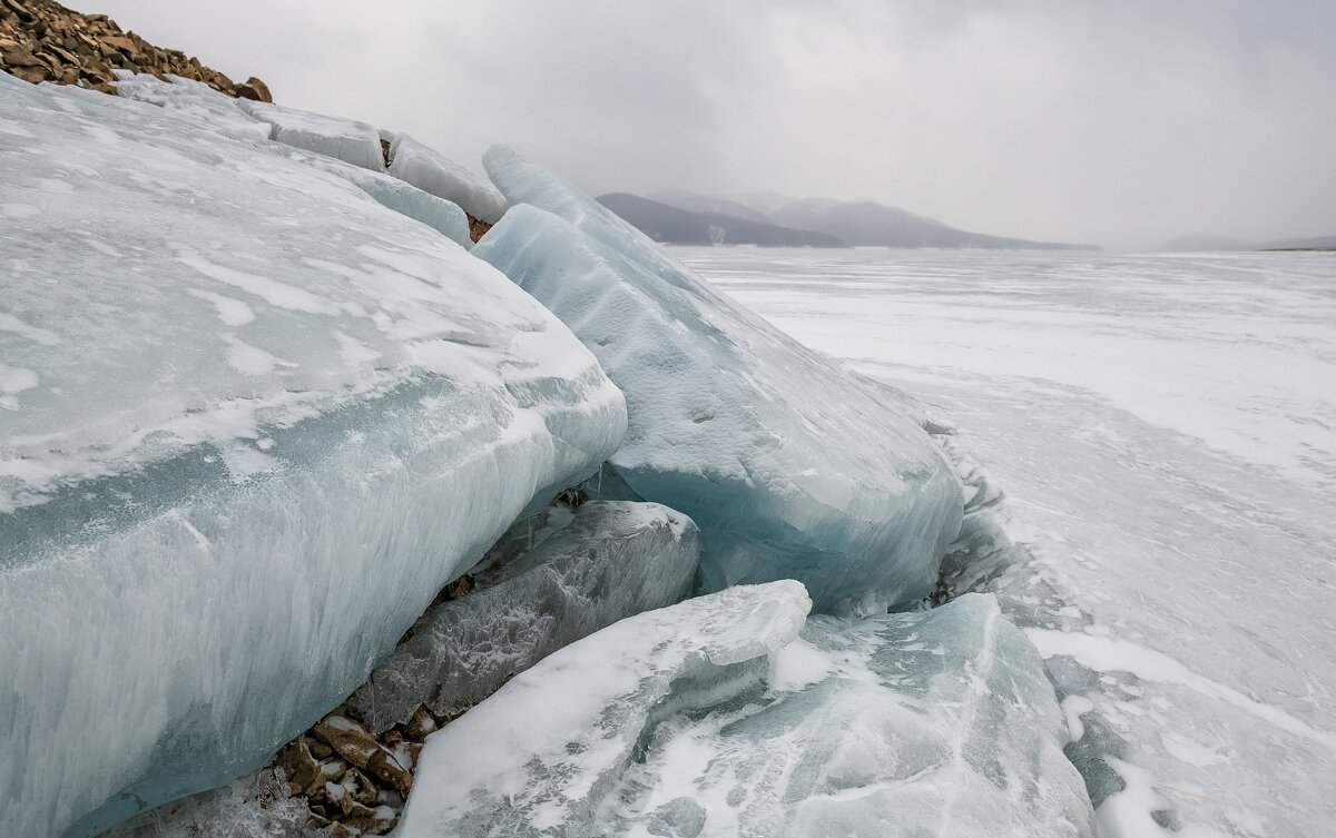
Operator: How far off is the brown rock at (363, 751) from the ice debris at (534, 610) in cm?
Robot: ~50 cm
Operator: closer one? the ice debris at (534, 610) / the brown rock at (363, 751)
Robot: the brown rock
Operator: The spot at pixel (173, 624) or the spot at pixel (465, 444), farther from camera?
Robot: the spot at pixel (465, 444)
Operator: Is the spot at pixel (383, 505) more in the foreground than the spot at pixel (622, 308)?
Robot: yes
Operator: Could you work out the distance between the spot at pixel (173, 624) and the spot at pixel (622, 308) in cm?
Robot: ~178 cm
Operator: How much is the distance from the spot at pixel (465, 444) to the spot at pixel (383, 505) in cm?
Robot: ~23 cm
